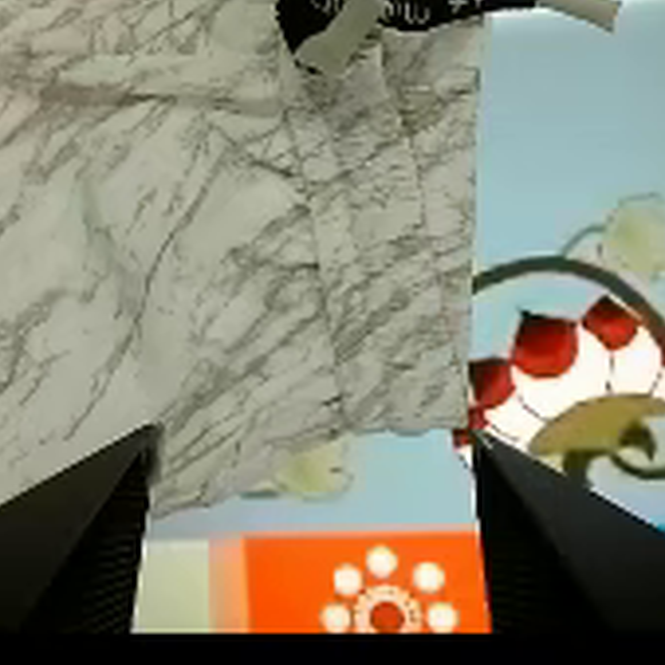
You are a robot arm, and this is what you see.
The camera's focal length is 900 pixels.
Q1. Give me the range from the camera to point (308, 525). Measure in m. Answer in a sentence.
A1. Looking through the camera, point (308, 525) is about 0.414 m away.

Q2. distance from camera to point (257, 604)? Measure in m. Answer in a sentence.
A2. Looking through the camera, point (257, 604) is about 0.418 m away.

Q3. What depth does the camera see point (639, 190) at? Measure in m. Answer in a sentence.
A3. From the lens, point (639, 190) is about 0.389 m away.

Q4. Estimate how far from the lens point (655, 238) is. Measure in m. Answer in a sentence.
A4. By my estimate, point (655, 238) is 0.388 m from the camera.

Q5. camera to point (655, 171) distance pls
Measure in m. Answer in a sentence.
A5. From the lens, point (655, 171) is about 0.388 m away.

